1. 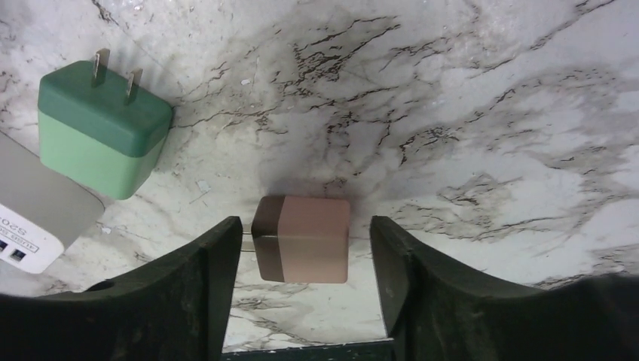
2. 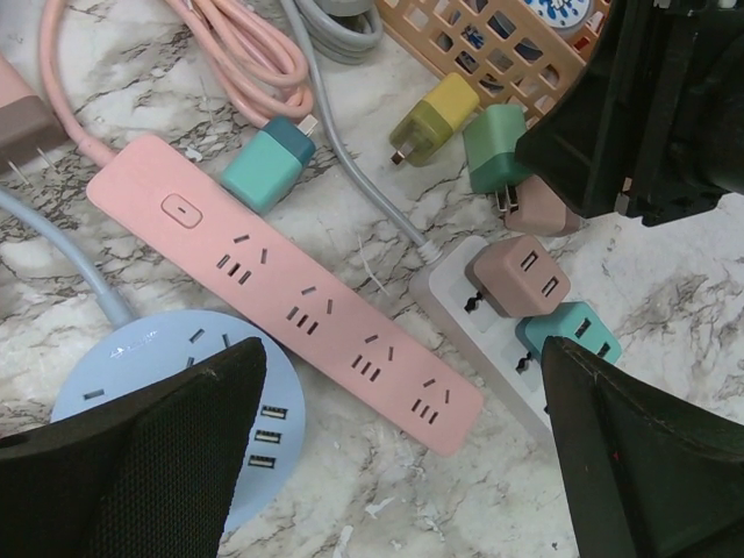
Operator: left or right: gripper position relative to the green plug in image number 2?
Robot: left
